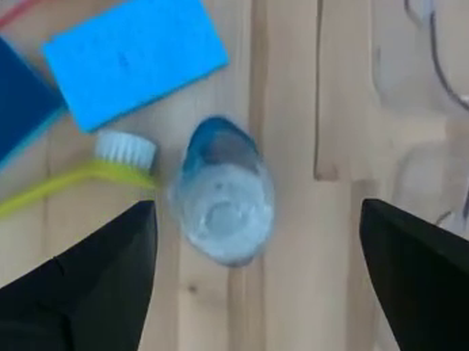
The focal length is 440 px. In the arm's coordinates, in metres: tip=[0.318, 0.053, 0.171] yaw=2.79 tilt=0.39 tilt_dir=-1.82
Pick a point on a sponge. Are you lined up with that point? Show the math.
Sponge: at (136, 50)
Going straight down, the gripper lands at: (267, 215)
Error right in the picture ≈ -0.076 m
Error up in the picture ≈ 0.086 m
Picture right, in the arm's axes = (cos(yaw), sin(yaw)) = (cos(2.79), sin(2.79)) = (-0.939, 0.344)
Picture up, in the arm's axes = (-sin(yaw), cos(yaw)) = (-0.344, -0.939)
Move = error right * picture right + error up * picture up = -0.076 * (-0.939, 0.344) + 0.086 * (-0.344, -0.939) = (0.042, -0.107) m
Target = tip + move = (0.318, 0.053) + (0.042, -0.107) = (0.360, -0.054) m
Distance to move = sqrt(0.042^2 + (-0.107)^2) = 0.115 m
Lined up (within 0.02 m)? 0.115 >= 0.02, so no
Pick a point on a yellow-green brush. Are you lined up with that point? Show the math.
Yellow-green brush: at (11, 205)
Going straight down, the gripper lands at: (267, 215)
Error right in the picture ≈ -0.157 m
Error up in the picture ≈ -0.013 m (as if seen from straight overhead; perspective puts the point's pixel above the landing spot)
Picture right, in the arm's axes = (cos(yaw), sin(yaw)) = (cos(2.79), sin(2.79)) = (-0.939, 0.344)
Picture up, in the arm's axes = (-sin(yaw), cos(yaw)) = (-0.344, -0.939)
Move = error right * picture right + error up * picture up = -0.157 * (-0.939, 0.344) + (-0.013) * (-0.344, -0.939) = (0.152, -0.042) m
Target = tip + move = (0.318, 0.053) + (0.152, -0.042) = (0.470, 0.011) m
Distance to move = sqrt(0.152^2 + (-0.042)^2) = 0.158 m
Lined up (within 0.02 m)? 0.158 >= 0.02, so no
